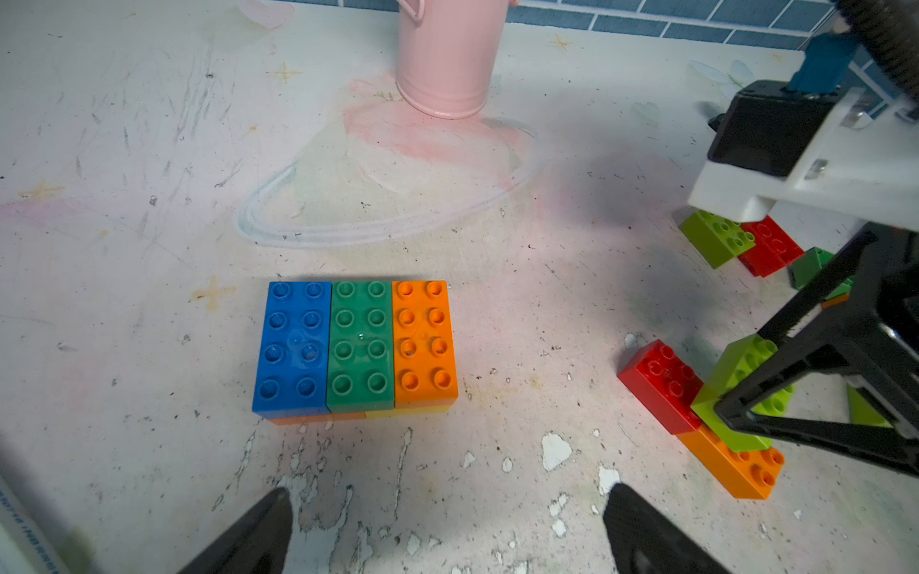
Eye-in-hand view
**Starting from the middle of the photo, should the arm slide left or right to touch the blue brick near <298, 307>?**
left

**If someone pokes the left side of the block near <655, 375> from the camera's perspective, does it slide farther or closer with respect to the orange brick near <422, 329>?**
farther

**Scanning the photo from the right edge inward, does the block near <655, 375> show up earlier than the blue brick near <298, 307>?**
yes

